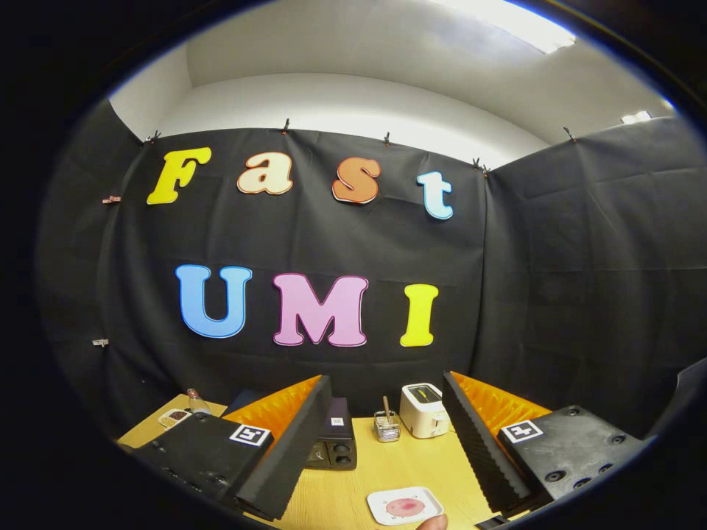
**Question:** What distance is the dark toaster oven at (336, 440) from the camera at in cm?
**Answer:** about 39.0 centimetres

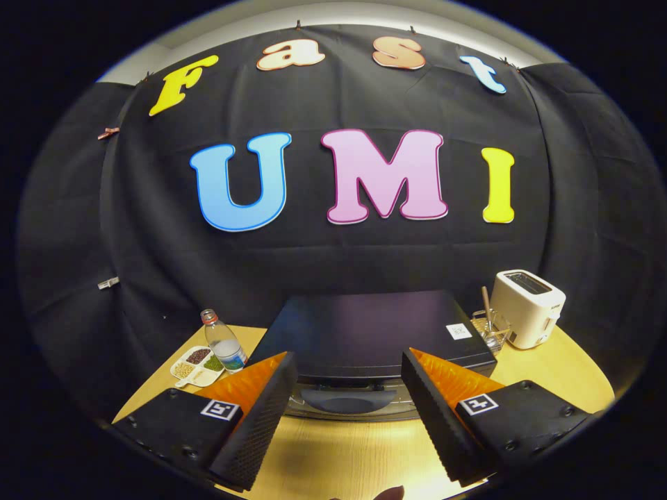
**Question:** What distance is the white pop-up toaster at (529, 306) from the camera at in cm?
**Answer:** about 35.3 centimetres

